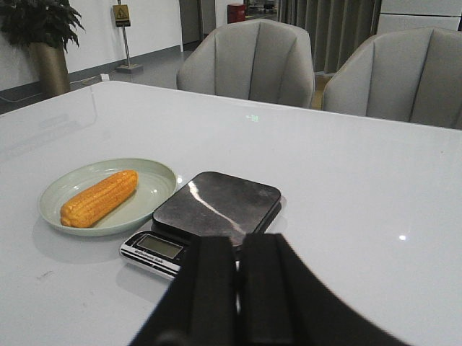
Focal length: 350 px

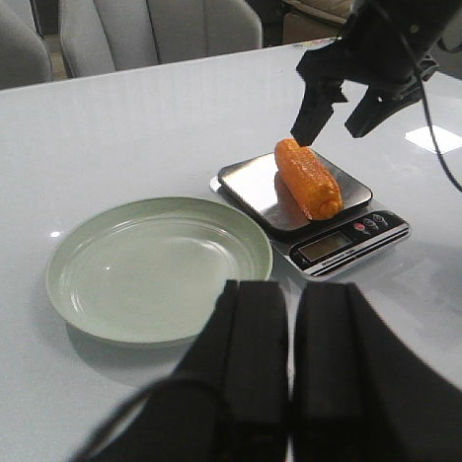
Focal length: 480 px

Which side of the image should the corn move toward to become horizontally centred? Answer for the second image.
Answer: left
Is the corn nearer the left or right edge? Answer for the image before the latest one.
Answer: left
